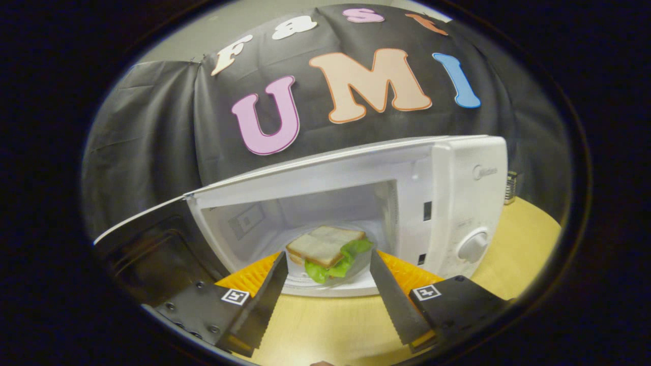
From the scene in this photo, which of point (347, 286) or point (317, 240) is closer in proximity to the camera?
point (347, 286)

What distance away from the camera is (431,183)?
0.123 metres

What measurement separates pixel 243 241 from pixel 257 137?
0.440 metres

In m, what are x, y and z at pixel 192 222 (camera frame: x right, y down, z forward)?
(-0.199, 0.061, 0.176)

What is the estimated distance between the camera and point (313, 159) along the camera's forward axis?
0.153m

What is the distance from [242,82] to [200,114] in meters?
0.329

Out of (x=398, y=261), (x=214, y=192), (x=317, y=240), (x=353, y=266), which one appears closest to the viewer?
(x=398, y=261)

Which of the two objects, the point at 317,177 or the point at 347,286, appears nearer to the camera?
the point at 317,177

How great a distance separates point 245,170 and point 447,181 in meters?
0.664

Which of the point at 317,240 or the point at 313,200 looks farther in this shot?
the point at 313,200

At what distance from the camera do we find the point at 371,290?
19.9 centimetres

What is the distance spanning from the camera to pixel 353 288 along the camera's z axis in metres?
0.203

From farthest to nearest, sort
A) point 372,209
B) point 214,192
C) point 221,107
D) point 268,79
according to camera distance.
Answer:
point 221,107 → point 268,79 → point 372,209 → point 214,192

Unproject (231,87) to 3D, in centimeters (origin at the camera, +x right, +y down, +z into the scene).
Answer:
(-43.6, -51.8, 51.8)

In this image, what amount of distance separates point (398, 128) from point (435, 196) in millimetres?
421

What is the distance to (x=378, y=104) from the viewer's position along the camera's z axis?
438 mm

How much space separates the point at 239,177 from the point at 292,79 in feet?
1.699

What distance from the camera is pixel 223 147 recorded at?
606mm

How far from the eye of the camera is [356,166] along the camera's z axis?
14.1cm

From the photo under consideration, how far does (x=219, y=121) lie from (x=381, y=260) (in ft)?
2.669

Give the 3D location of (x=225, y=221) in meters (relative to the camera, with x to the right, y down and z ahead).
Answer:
(-0.189, 0.075, 0.258)

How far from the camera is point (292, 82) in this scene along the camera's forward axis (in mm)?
465

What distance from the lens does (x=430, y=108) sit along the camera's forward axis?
407 millimetres
